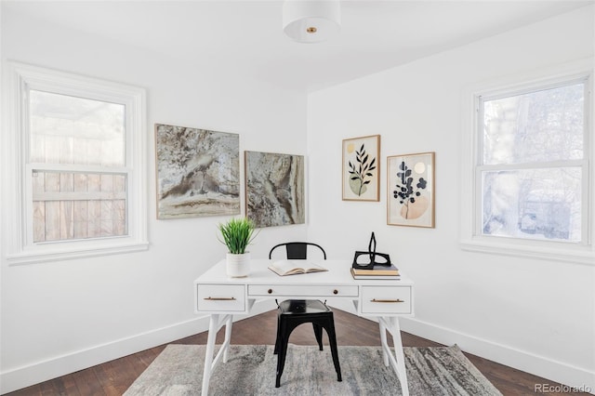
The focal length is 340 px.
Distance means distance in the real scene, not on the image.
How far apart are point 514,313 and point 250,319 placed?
2459mm

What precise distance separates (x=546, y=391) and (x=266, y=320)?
242 centimetres

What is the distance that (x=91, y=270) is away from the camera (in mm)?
2641

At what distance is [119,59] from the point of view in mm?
2762

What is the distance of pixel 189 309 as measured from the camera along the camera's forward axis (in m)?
3.21

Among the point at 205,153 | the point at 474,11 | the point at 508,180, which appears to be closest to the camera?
the point at 474,11

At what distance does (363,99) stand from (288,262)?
209 cm

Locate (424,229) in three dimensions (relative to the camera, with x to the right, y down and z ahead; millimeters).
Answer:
(1188, 292, 3139)

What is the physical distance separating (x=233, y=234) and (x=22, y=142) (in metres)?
1.66

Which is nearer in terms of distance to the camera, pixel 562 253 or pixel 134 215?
pixel 562 253

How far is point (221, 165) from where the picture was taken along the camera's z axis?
339cm

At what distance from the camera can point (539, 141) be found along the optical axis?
8.25 ft

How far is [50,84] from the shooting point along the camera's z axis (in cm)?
246

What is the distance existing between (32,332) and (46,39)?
2.09 m

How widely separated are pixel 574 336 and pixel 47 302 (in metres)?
3.73

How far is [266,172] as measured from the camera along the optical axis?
3807 millimetres

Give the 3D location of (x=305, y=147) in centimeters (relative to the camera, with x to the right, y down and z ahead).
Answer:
(10, -64, 425)

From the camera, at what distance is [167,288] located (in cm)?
307

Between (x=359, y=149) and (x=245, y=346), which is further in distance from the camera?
(x=359, y=149)

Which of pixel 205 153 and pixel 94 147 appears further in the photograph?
pixel 205 153

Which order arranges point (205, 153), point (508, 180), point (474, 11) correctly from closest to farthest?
point (474, 11) → point (508, 180) → point (205, 153)

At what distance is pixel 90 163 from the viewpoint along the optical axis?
106 inches

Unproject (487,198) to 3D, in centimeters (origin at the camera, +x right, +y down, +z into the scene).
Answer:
(159, 0, 280)
